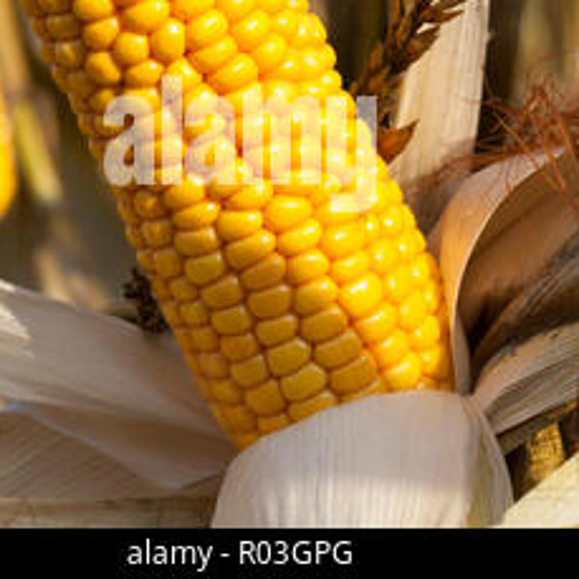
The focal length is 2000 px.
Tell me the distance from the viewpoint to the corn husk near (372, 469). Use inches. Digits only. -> 15.0
